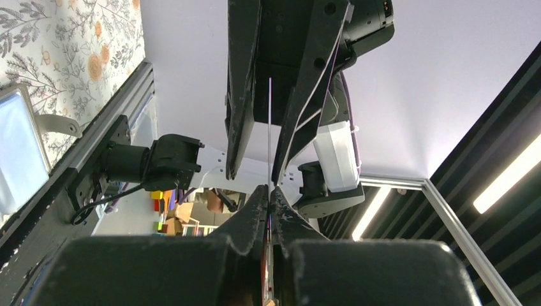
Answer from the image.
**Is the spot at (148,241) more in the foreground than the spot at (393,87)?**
yes

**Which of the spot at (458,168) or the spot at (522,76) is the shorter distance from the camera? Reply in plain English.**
The spot at (522,76), I think.

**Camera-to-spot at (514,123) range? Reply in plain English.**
Estimated at 199.7 cm.

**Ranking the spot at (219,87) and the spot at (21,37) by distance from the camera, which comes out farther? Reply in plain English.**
The spot at (219,87), it's more distant.

